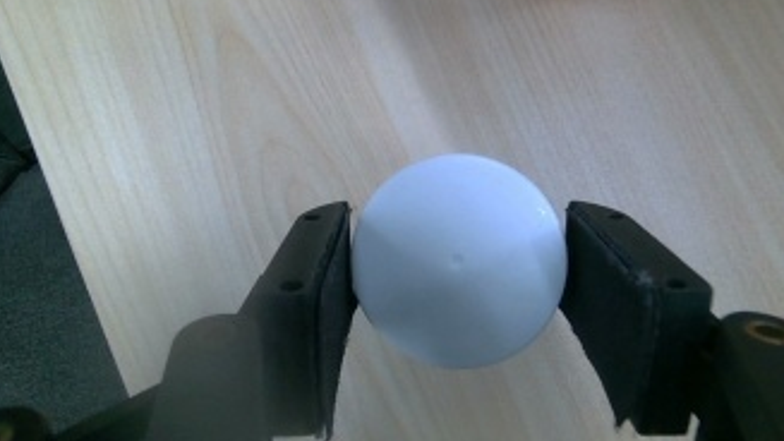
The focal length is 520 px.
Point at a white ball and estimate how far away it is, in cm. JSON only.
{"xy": [459, 252], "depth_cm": 8.8}
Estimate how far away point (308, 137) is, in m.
0.156
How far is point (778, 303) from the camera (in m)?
0.144
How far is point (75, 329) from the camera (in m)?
0.236
